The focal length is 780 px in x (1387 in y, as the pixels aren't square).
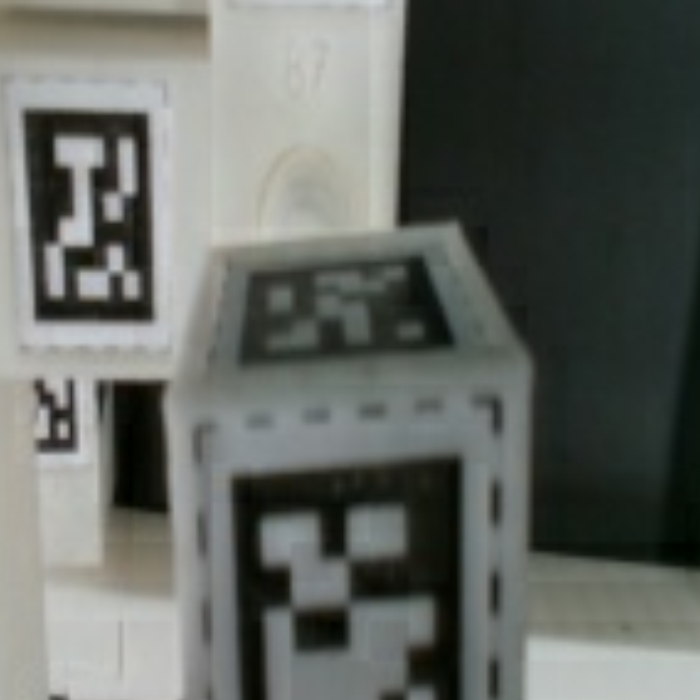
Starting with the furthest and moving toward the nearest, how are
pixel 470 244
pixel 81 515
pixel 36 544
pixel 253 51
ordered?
pixel 470 244, pixel 81 515, pixel 36 544, pixel 253 51

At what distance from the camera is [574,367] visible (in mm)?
245

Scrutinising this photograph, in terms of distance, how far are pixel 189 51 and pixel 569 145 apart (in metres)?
0.14

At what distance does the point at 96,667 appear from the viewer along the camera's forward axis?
0.709ft

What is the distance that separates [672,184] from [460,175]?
0.06 m

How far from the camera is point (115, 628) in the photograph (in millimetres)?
215

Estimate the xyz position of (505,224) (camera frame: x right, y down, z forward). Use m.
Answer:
(0.046, -0.021, 0.235)

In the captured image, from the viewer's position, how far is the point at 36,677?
16.1cm

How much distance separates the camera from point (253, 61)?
121 millimetres

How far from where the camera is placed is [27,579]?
154 millimetres

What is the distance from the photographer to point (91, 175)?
124 mm

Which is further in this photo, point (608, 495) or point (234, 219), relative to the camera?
point (608, 495)

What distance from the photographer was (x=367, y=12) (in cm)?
12.2

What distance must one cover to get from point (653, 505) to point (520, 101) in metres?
0.09

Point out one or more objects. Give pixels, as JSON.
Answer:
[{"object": "tagged bar", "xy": [332, 574]}]

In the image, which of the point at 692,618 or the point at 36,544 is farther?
the point at 692,618

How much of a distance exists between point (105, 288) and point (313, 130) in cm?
3.7

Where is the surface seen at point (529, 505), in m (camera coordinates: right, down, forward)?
(0.057, 0.028, 0.254)
